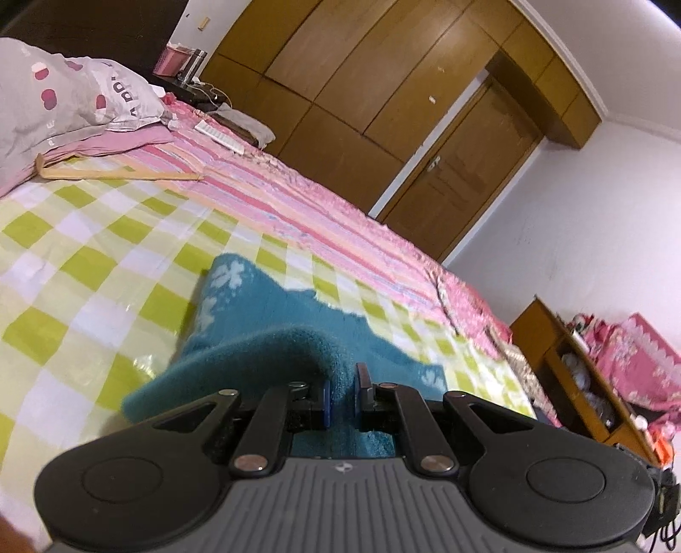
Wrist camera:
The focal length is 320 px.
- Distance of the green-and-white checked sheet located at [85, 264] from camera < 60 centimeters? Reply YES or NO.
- YES
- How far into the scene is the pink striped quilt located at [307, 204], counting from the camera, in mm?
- 934 millimeters
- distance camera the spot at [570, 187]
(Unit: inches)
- 86.4 inches
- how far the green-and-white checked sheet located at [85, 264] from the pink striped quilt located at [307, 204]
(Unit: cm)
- 73.2 centimeters
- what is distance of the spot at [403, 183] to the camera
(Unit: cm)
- 282.5 centimeters
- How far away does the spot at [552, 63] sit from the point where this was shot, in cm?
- 171.0 centimeters
